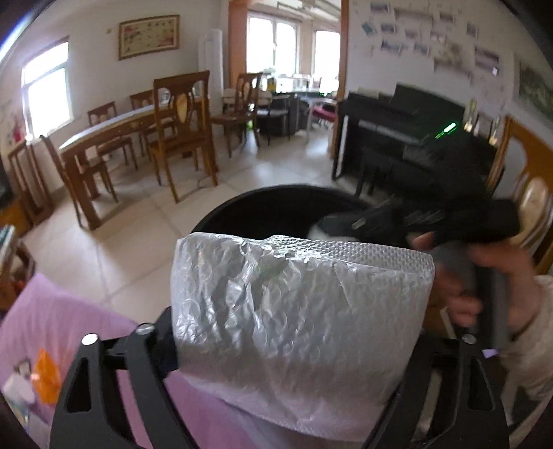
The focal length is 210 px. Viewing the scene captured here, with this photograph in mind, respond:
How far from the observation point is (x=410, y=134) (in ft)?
3.708

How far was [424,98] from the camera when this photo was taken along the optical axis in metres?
1.113

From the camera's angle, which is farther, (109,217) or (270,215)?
(109,217)

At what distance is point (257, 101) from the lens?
7.100 ft

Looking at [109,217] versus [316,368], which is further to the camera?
[109,217]

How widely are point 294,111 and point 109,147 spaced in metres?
2.418

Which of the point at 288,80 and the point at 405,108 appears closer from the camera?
the point at 405,108

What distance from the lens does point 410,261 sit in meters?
0.068

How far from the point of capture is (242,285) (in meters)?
0.075

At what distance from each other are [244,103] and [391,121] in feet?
5.937

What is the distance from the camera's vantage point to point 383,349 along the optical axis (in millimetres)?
58

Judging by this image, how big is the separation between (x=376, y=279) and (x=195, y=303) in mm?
67

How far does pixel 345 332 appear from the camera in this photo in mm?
62

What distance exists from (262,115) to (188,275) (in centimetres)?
267.0

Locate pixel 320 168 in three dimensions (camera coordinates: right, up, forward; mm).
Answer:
(438, 640, 2069)

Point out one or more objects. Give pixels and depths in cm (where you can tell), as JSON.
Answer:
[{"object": "wooden chair", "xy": [532, 207]}, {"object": "black piano", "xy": [397, 138], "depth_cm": 136.4}, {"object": "wooden dining table", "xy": [114, 131], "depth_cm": 110.7}, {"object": "purple cloth-covered table", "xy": [52, 328]}, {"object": "black round trash bin", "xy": [263, 207], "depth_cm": 29.8}]

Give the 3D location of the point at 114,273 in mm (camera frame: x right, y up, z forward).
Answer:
(-1005, -255, 1018)

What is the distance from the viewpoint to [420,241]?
0.121 metres
